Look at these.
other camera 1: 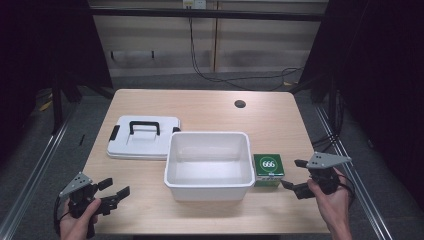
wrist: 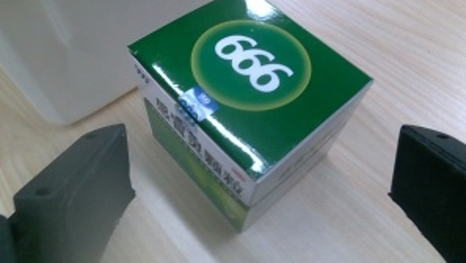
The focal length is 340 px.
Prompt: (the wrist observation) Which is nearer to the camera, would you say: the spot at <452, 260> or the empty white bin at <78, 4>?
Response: The spot at <452, 260>

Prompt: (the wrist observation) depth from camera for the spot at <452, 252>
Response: 79 millimetres

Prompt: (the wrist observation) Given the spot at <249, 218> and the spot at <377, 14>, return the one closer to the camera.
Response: The spot at <249, 218>

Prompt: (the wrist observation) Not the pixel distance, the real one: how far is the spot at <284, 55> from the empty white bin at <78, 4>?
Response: 96 millimetres

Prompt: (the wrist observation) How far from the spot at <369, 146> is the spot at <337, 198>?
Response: 44 millimetres

